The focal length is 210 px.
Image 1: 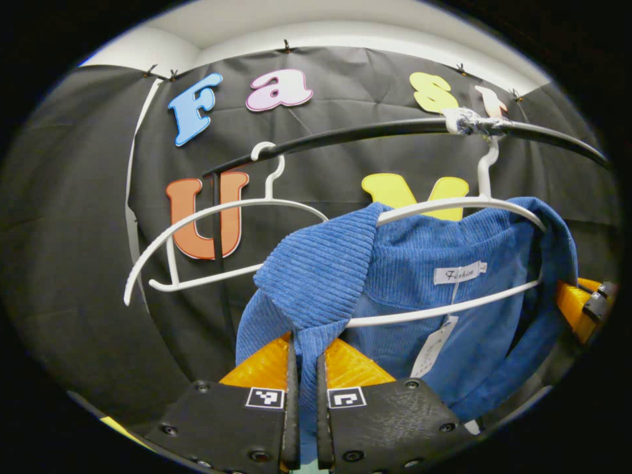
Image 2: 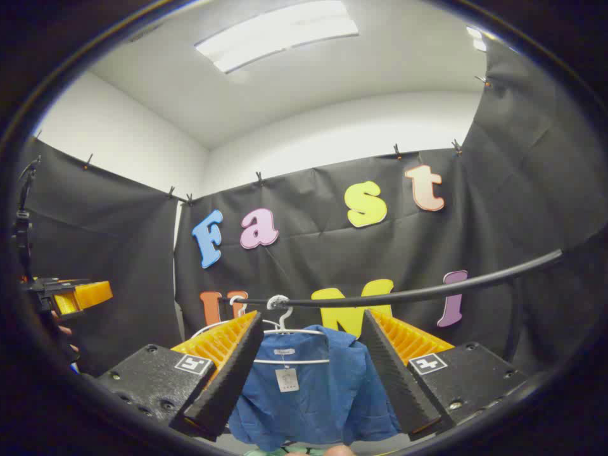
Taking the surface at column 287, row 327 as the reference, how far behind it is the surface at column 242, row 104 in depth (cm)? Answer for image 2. about 114.3 centimeters
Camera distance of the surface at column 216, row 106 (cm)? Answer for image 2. about 187.2 centimeters
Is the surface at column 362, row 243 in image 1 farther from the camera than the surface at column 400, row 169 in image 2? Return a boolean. false
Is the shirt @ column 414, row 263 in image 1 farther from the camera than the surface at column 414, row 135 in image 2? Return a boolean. false
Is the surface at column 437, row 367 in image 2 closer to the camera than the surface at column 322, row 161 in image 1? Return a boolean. true
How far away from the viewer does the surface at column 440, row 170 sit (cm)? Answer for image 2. about 90.0 centimeters
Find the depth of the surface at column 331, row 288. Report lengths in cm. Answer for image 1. about 11.0 centimeters
